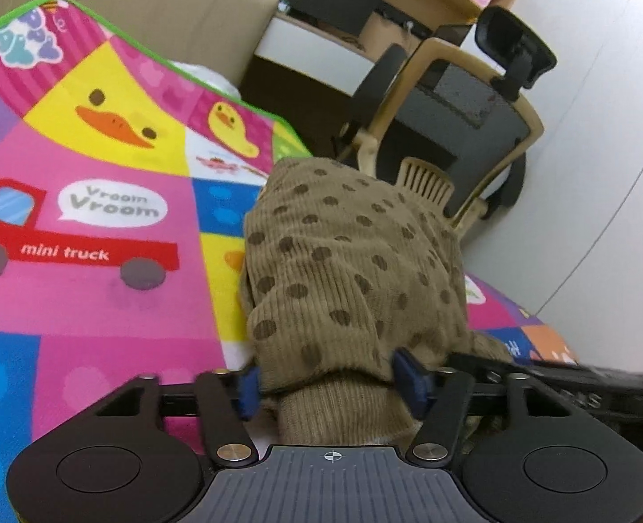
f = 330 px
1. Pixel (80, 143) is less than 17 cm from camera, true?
no
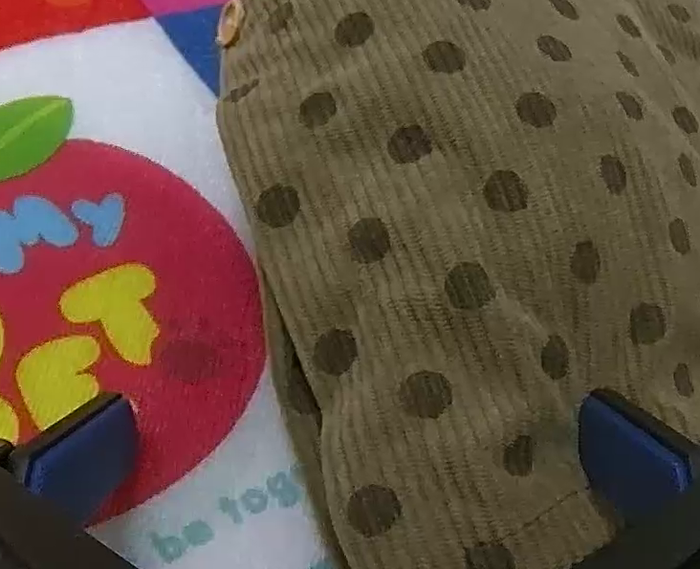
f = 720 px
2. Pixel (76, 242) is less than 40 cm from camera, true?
yes
